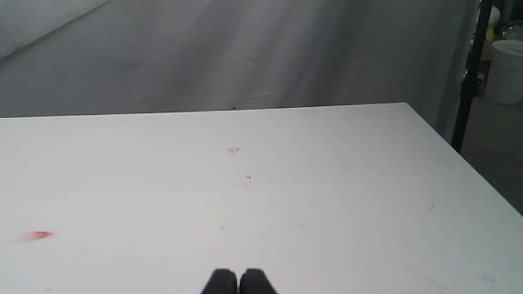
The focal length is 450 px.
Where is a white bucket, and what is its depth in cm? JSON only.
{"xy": [506, 76], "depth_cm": 250.0}
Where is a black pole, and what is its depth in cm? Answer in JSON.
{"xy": [469, 83], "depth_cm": 91.8}
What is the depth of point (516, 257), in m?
0.396
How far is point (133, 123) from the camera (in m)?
0.643
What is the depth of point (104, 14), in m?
0.861
